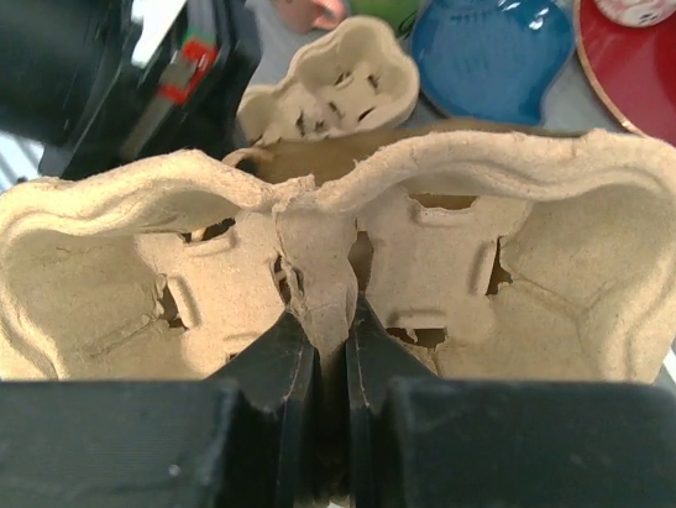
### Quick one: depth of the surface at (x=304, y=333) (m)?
Approx. 0.104 m

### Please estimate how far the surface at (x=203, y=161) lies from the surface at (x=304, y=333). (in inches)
Approx. 1.6 in

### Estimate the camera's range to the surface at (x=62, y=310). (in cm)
Approx. 13.9 cm

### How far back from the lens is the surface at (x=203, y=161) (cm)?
Approx. 9.9 cm

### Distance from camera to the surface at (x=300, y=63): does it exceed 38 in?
No

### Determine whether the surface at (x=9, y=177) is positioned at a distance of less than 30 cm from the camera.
No

